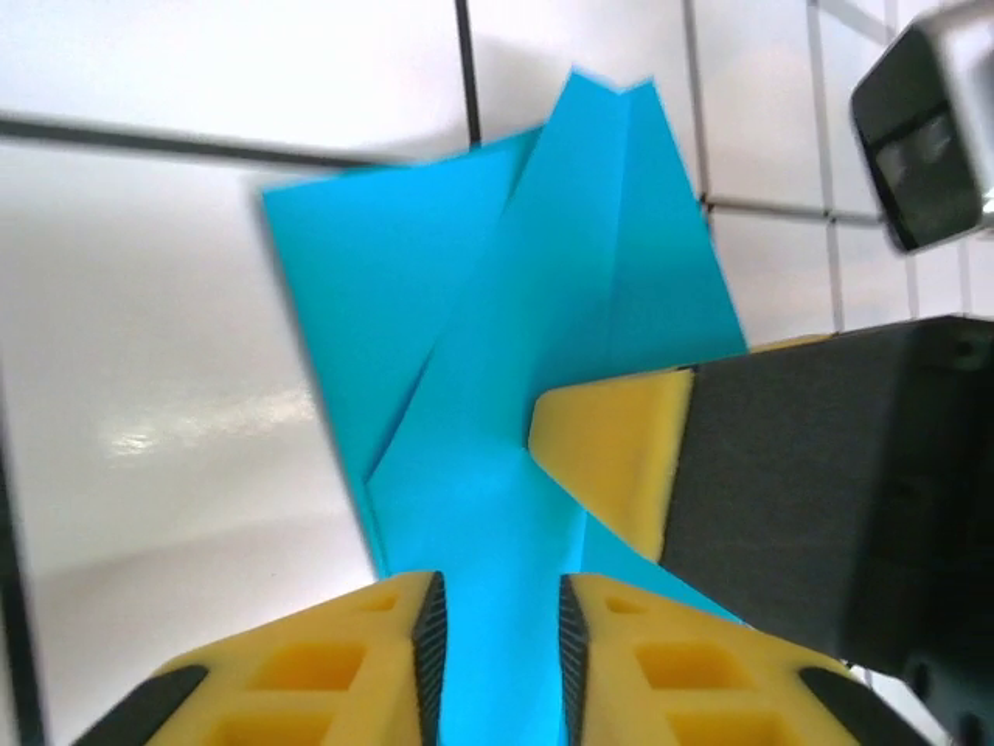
Q1. how much distance between gripper fingers and the layered teal paper @ (463,286)
A1. 70 millimetres

